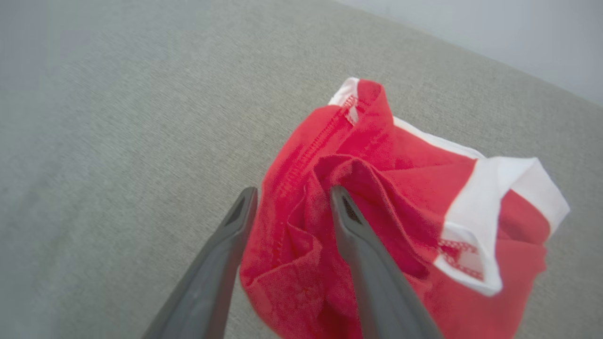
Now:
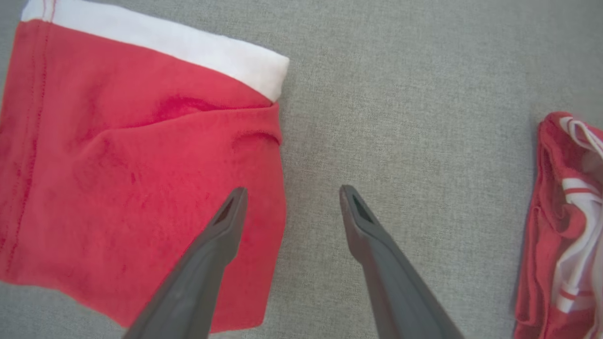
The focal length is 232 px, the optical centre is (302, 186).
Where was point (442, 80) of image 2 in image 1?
out of view
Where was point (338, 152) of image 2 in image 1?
[546, 293]
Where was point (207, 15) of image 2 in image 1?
[429, 113]
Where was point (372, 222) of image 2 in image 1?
on the gripper
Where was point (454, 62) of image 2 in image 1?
out of view
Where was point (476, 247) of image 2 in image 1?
out of view
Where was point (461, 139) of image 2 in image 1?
out of view
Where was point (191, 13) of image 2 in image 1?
[414, 106]
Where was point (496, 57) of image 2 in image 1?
out of view
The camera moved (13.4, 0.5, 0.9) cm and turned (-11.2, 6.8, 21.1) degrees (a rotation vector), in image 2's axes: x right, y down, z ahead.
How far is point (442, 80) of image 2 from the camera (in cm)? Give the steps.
In image 1: out of view, so can't triangulate
Depth ≈ 17.9 cm
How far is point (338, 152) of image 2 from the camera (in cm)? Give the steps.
In image 1: (546, 293)
Lens distortion: too large to triangulate
Depth ≈ 16.9 cm
